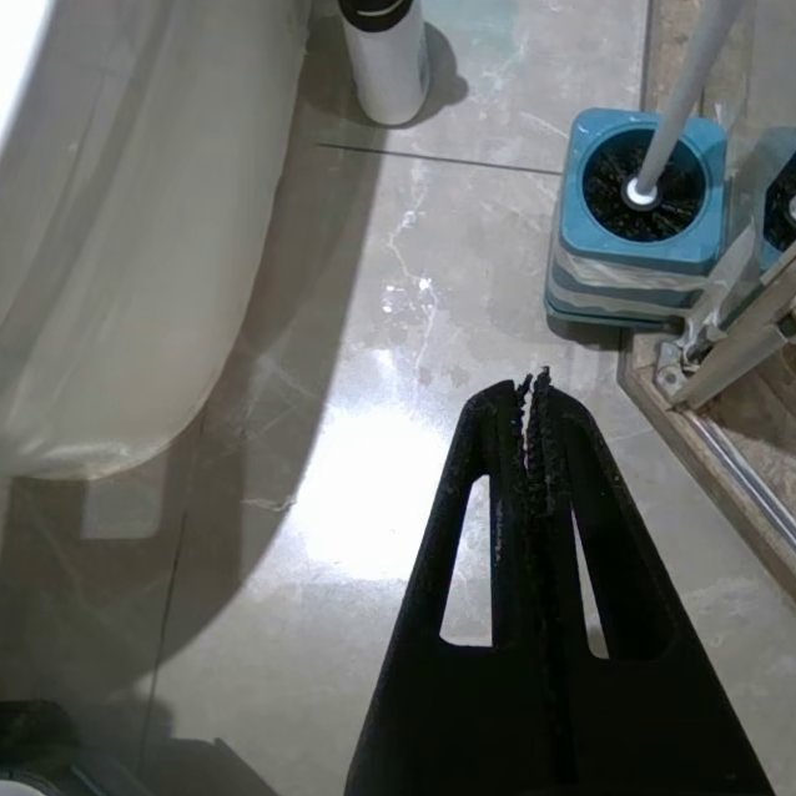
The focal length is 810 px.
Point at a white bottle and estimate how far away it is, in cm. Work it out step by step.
Location: (387, 55)
Endpoints: (351, 66), (427, 50)
Size in the image = √((427 − 351)² + (66 − 50)²) = 78 px
True size ≈ 6.1 cm
Distance from the camera = focal length × true size / size in the image = 810 × 6.1 / 78 = 63.3 cm
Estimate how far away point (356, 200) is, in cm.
69.0
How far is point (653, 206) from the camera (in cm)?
51.1
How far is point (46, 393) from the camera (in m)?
0.427
